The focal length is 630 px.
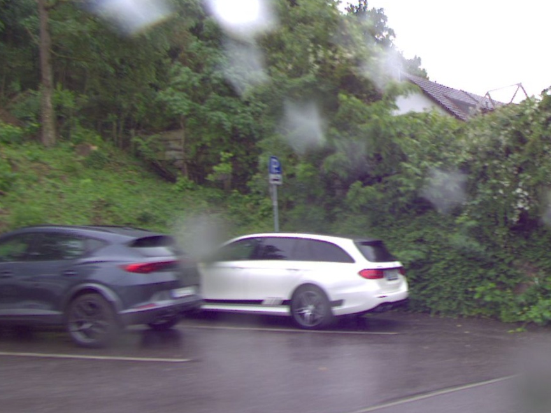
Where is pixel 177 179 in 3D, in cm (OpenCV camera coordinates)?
(-293, -79, 2037)

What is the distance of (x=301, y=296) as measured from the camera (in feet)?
32.2

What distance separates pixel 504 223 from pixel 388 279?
294 centimetres

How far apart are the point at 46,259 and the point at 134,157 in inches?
571

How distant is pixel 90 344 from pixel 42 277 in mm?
1071

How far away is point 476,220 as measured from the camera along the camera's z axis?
36.3ft

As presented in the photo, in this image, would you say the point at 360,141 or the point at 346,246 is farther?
the point at 360,141

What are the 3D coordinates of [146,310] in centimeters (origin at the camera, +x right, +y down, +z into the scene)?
(-161, 128, 840)

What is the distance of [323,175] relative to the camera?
1539cm

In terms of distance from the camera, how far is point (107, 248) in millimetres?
8647

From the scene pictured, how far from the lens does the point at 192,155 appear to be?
838 inches

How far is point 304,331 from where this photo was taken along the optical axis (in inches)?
365

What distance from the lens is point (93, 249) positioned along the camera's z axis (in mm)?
8670

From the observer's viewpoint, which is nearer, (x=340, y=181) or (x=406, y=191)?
(x=406, y=191)

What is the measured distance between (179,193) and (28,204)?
514 cm

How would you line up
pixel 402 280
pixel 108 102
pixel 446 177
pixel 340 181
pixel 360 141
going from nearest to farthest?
1. pixel 402 280
2. pixel 446 177
3. pixel 360 141
4. pixel 340 181
5. pixel 108 102

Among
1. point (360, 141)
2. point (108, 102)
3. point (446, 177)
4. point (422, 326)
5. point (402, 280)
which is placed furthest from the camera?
point (108, 102)

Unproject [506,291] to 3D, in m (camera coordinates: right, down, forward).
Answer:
(4.07, 1.45, 10.65)

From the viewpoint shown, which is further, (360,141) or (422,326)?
(360,141)

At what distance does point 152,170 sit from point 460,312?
13732 millimetres

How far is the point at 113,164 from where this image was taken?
2172cm

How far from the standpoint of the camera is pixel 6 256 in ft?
29.8

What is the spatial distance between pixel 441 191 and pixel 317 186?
374 cm
